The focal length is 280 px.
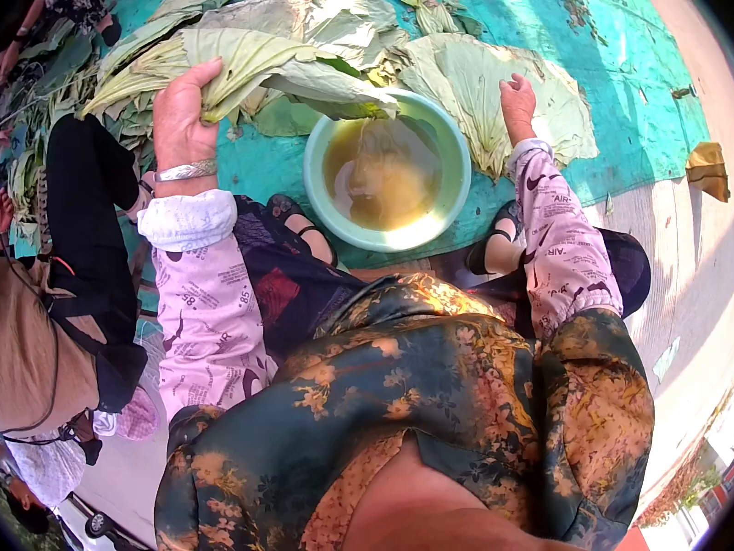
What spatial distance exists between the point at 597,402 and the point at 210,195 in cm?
32.2

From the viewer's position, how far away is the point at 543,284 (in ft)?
0.908

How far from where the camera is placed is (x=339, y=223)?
0.589m

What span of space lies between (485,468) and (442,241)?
1.861 ft

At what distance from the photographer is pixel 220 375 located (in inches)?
9.11

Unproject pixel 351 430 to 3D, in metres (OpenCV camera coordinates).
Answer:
(-0.012, 0.130, 0.210)

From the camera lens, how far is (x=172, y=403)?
0.671ft

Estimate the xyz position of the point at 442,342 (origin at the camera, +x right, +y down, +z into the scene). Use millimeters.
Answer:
(64, 56, 226)

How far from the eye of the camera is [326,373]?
0.228 m

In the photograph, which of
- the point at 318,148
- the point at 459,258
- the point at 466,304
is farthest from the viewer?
the point at 459,258

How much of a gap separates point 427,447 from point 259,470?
5.02 inches

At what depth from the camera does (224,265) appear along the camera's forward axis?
239 mm

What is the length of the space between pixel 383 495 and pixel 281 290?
0.249 metres

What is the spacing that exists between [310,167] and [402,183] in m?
0.211

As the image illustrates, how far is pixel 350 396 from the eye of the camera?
22.7 centimetres

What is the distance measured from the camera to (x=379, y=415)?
8.51 inches

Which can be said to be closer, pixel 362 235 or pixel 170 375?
pixel 170 375

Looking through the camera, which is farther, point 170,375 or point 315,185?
point 315,185

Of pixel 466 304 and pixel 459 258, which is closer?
pixel 466 304

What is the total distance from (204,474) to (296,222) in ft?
1.766

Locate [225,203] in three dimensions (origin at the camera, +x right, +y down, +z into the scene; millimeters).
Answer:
(-123, -63, 218)

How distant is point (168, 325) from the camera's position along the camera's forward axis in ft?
0.707

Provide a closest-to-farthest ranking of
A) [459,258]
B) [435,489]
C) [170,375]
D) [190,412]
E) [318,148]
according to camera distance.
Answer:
1. [435,489]
2. [190,412]
3. [170,375]
4. [318,148]
5. [459,258]
